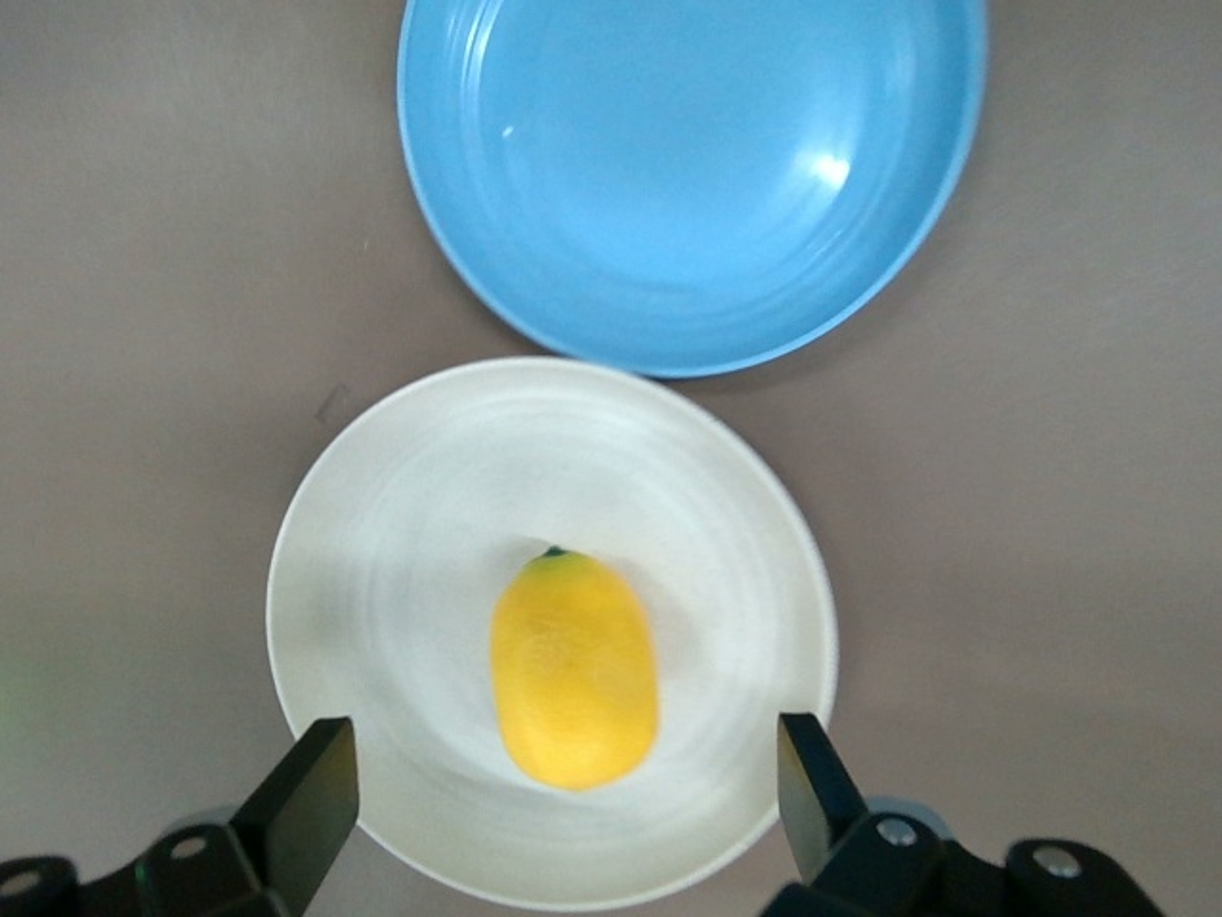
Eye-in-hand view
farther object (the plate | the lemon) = the plate
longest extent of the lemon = 8 centimetres
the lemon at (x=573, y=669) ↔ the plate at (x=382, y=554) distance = 11 centimetres
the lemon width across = 6 centimetres
